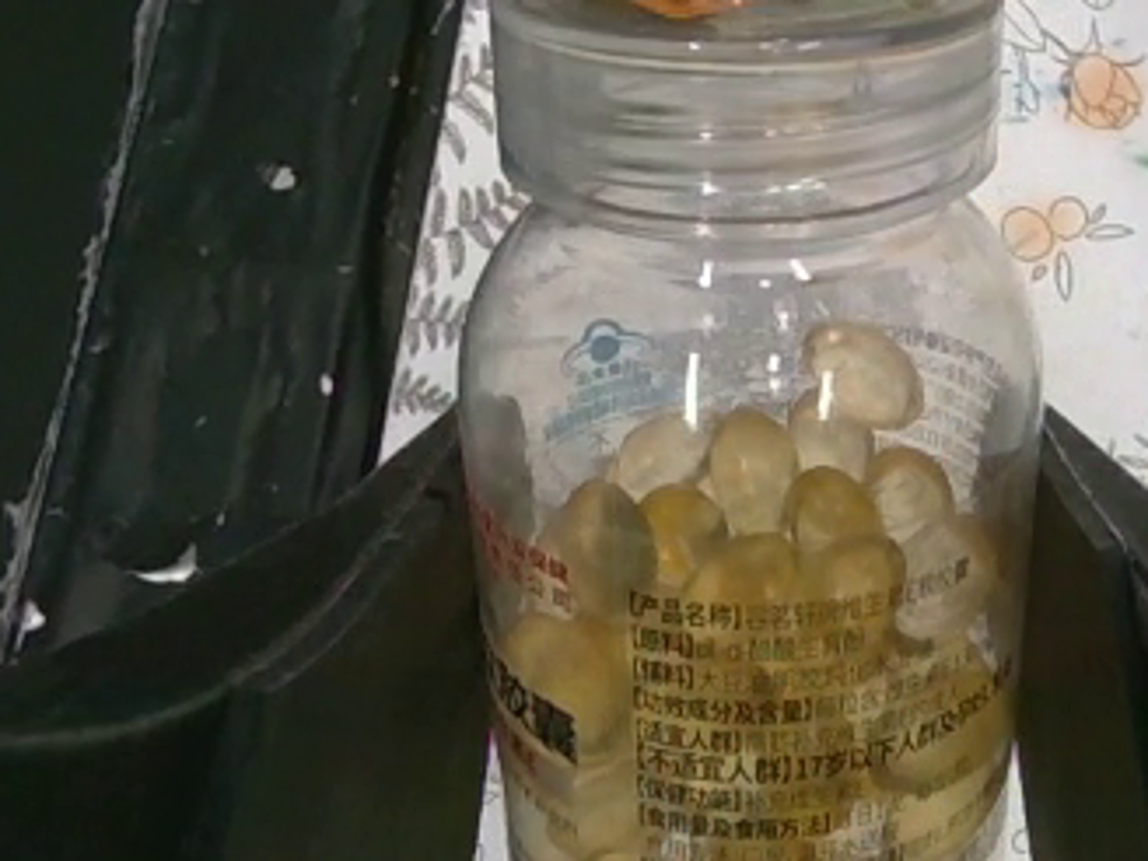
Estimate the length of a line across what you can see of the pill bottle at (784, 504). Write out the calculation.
Real span ≈ 4.6 cm
Opposite edges: (470, 504), (1030, 504)
Span in the image = 1030 − 470 = 560 px
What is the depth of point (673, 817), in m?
0.110
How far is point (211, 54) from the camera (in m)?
0.339
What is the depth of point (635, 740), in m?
0.108
